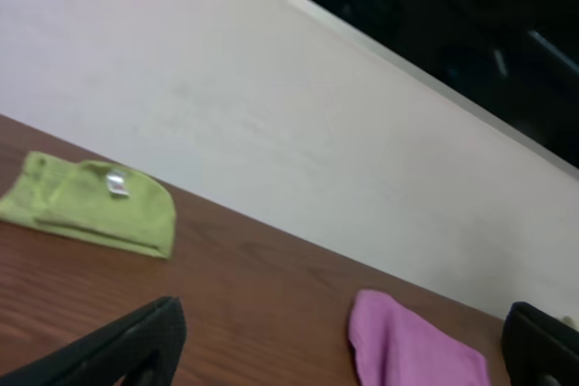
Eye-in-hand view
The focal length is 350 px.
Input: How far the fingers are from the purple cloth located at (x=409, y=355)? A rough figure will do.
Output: 443mm, roughly.
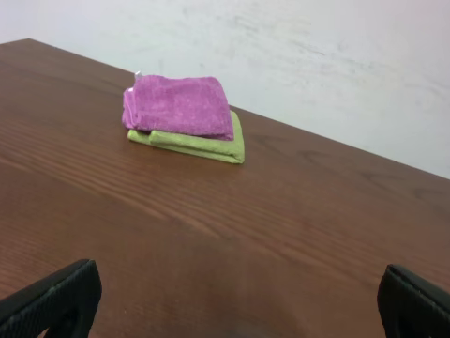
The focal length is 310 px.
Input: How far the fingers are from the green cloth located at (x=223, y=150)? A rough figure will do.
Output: 348mm, roughly.
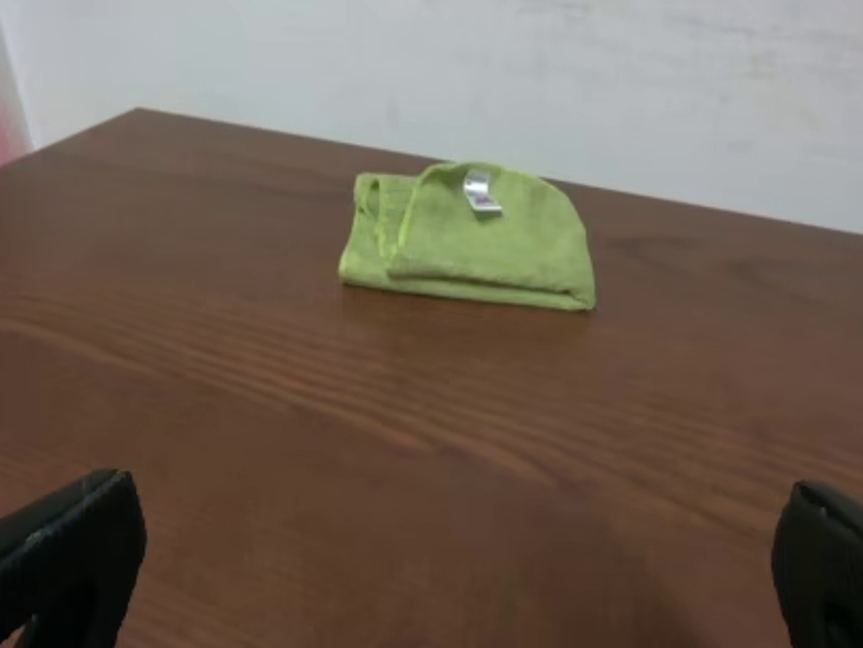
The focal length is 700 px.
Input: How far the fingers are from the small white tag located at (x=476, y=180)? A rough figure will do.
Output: 416mm, roughly.
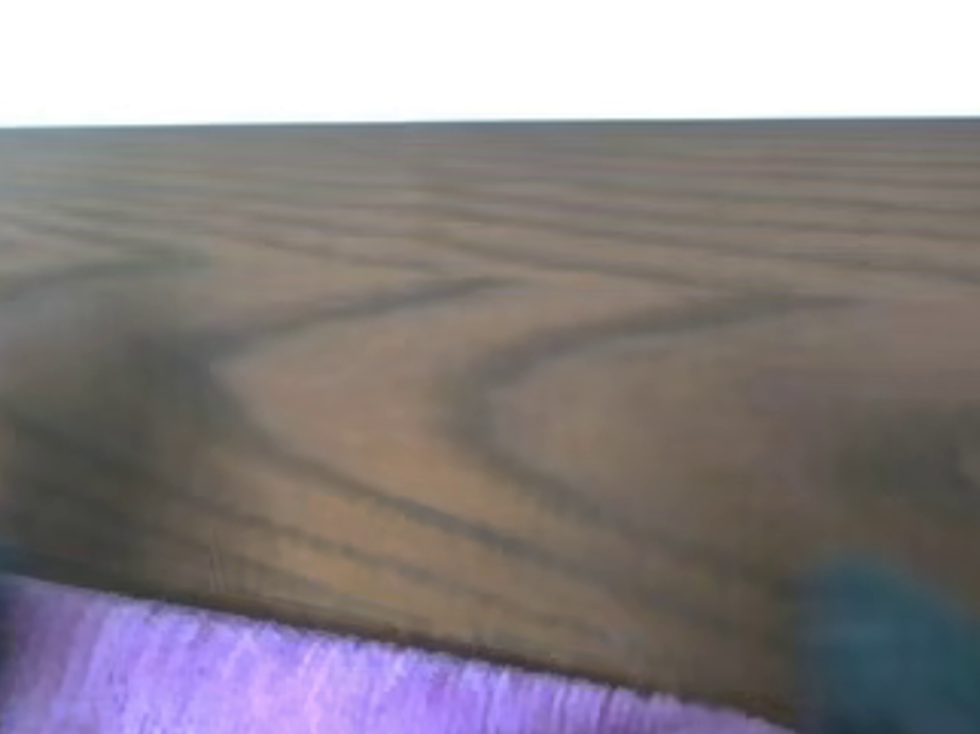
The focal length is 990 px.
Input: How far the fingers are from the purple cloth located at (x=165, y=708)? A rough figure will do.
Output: 160mm, roughly.
